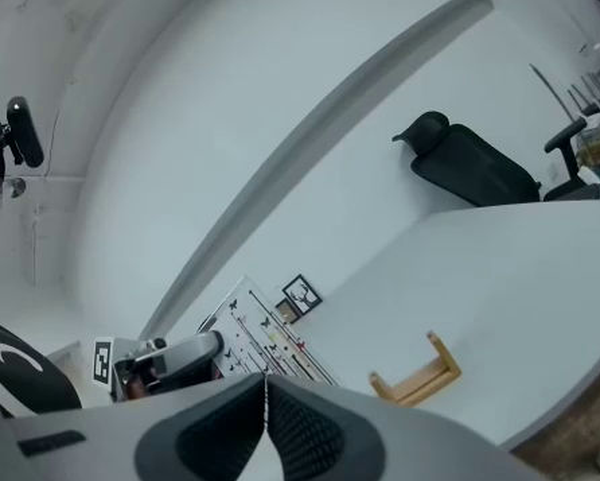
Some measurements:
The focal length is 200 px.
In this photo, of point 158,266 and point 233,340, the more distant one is point 158,266.
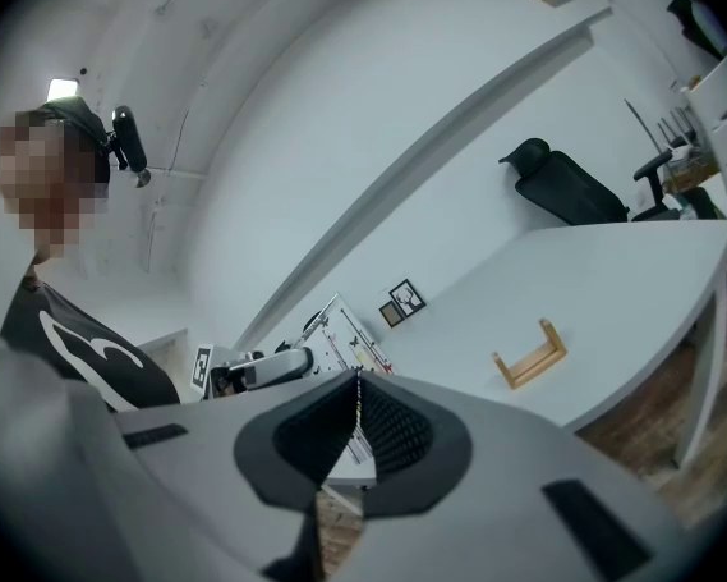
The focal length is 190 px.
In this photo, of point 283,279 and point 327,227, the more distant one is point 283,279.
